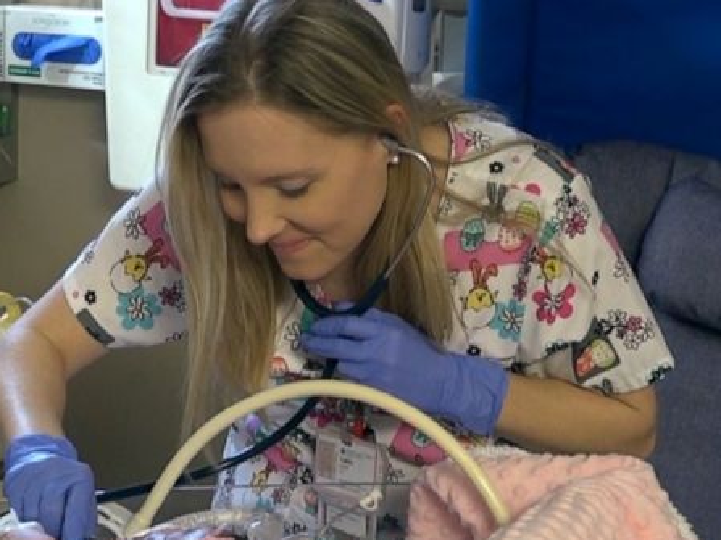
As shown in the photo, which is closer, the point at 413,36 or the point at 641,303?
the point at 641,303

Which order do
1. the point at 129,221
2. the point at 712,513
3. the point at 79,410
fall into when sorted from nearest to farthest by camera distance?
the point at 129,221, the point at 712,513, the point at 79,410

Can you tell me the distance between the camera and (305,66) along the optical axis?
1576mm

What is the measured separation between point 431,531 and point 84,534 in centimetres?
29

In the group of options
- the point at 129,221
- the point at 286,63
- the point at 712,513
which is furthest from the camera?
the point at 712,513

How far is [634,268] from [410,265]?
0.71m

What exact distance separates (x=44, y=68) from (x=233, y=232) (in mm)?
1323

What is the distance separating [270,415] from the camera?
1.81 meters

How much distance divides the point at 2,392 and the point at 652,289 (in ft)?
2.89

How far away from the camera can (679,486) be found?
2309 mm

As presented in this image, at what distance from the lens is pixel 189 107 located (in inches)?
63.7

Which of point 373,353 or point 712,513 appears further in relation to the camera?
point 712,513

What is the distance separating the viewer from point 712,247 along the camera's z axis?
7.44 ft

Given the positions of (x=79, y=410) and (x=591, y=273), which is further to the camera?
(x=79, y=410)

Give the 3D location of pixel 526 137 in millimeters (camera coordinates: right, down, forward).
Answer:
(161, -129, 1817)

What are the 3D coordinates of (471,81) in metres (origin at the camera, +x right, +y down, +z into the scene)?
(0.15, -0.26, 2.55)

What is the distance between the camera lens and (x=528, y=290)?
1800mm

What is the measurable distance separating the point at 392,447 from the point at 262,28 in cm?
43

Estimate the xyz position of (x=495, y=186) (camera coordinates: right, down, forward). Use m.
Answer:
(0.13, -0.08, 1.78)

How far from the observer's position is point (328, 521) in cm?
161

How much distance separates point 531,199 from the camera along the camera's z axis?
1780mm

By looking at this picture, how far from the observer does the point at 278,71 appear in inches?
61.8

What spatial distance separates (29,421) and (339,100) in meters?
0.44
